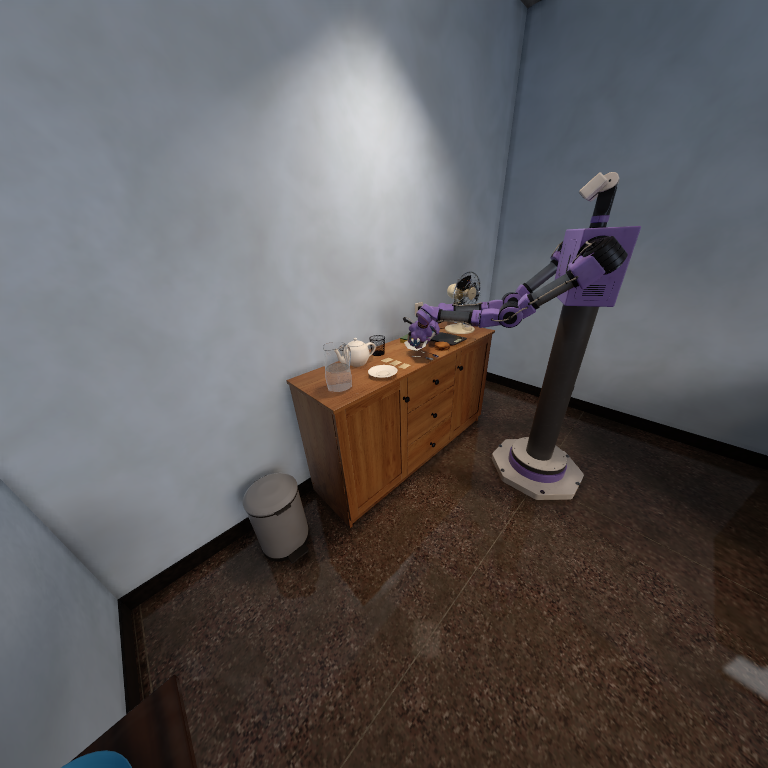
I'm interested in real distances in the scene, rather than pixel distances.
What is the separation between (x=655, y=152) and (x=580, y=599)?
2.465 m

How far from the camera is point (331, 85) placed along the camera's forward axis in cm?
114.0

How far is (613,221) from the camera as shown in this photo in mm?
1857

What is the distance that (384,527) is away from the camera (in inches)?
59.95

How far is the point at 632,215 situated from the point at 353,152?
1.826 meters

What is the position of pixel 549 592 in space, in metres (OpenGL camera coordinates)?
(0.732, -0.922, -1.214)

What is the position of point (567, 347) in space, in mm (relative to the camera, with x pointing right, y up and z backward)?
(927, 184, -1387)

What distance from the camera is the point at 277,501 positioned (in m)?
1.254

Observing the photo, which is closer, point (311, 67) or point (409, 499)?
point (311, 67)

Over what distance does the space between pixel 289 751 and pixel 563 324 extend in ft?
6.396

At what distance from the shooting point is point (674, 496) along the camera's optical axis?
161.3 cm

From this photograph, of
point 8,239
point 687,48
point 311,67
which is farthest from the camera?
point 687,48

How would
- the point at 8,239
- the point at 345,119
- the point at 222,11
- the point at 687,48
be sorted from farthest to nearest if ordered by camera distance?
the point at 687,48
the point at 345,119
the point at 222,11
the point at 8,239

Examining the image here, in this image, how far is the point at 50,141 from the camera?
722 millimetres

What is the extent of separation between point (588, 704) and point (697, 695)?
1.230 feet

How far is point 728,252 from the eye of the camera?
156.7cm

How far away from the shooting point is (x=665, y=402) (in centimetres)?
199.5

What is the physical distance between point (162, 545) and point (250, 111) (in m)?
1.803

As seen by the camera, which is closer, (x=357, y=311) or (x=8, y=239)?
(x=8, y=239)

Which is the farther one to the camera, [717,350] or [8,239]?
[717,350]

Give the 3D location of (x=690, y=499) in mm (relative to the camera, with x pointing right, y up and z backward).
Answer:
(1775, -669, -1591)

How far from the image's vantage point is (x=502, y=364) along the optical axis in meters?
2.801

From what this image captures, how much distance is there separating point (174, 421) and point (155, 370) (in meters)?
0.225
